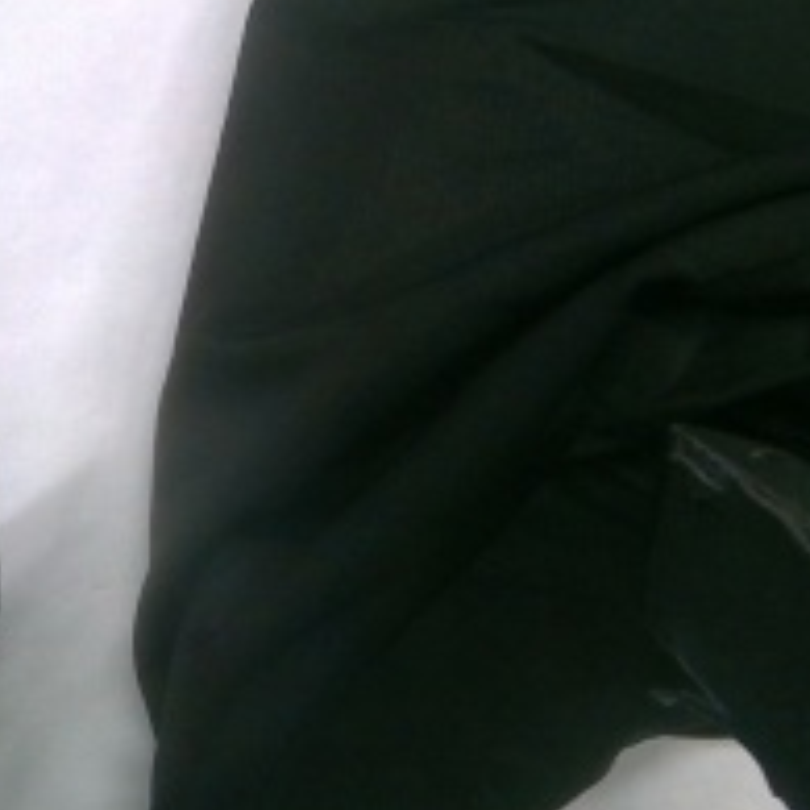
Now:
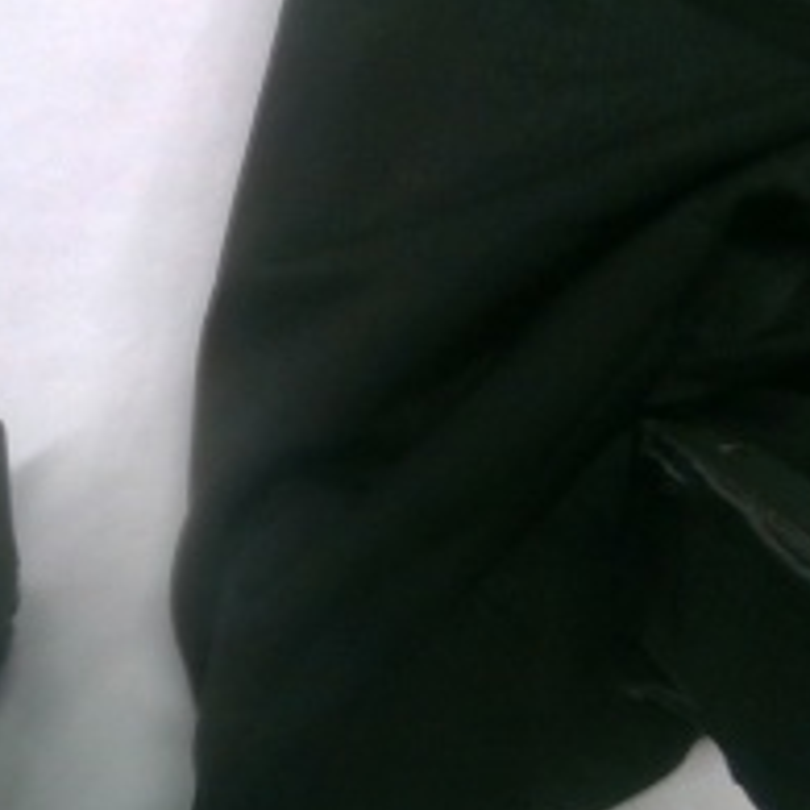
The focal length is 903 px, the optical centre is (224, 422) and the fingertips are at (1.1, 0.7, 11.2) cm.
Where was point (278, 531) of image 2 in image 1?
[230, 582]
